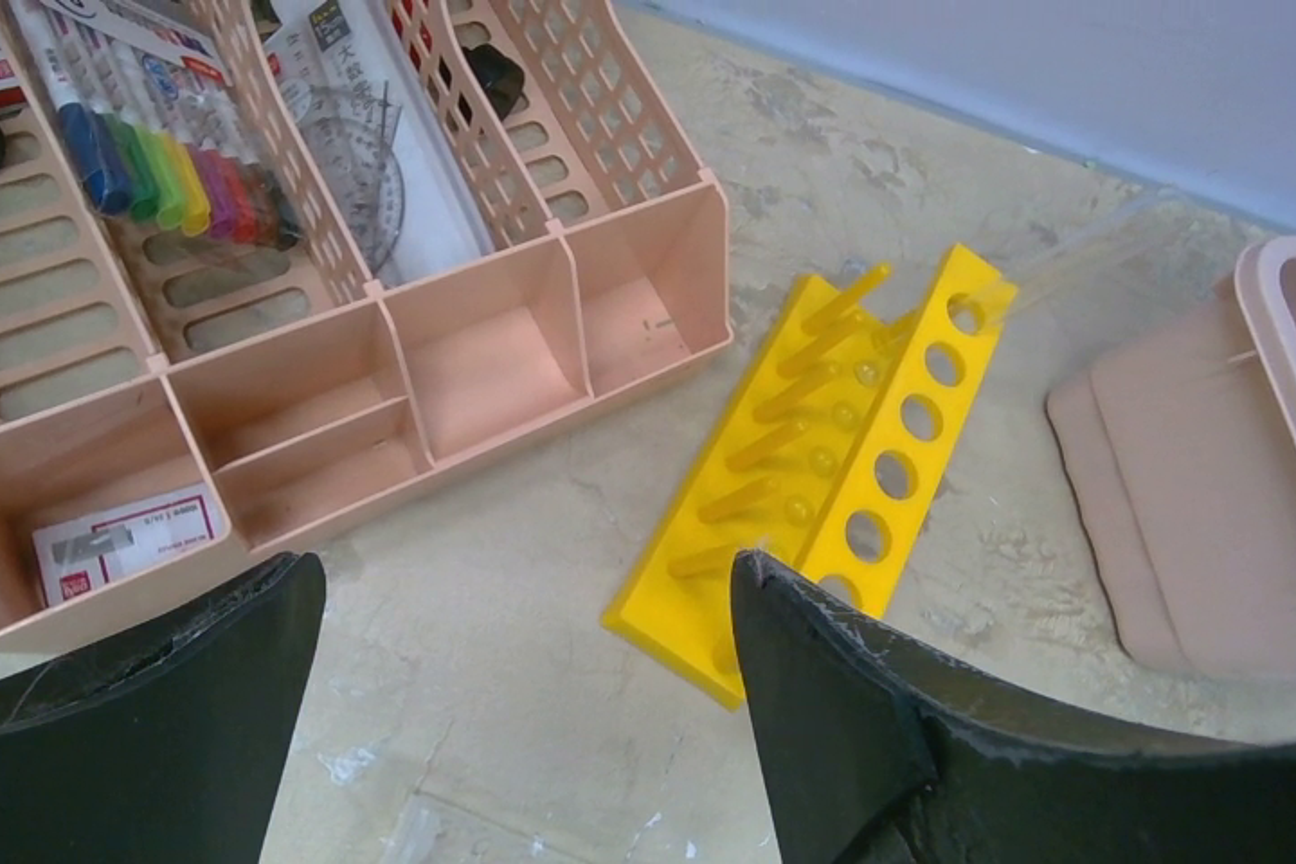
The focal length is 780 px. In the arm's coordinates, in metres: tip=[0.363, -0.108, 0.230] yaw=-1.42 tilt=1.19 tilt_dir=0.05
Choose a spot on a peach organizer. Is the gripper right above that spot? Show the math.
Peach organizer: pixel (252, 377)
Where the gripper would land: (422, 654)
Error right in the image ≈ -0.077 m
Error up in the image ≈ 0.097 m
Image right, in the arm's axes = (cos(yaw), sin(yaw)) = (cos(-1.42), sin(-1.42)) = (0.150, -0.989)
Image up, in the arm's axes = (-sin(yaw), cos(yaw)) = (0.989, 0.150)
Move = error right × image right + error up × image up = -0.077 × (0.150, -0.989) + 0.097 × (0.989, 0.150) = (0.084, 0.091) m
Target = tip + move = (0.363, -0.108) + (0.084, 0.091) = (0.447, -0.017) m
Distance to move = √(0.084² + 0.091²) = 0.124 m
Lined up (within 0.02 m)? 0.124 ≥ 0.02, so no
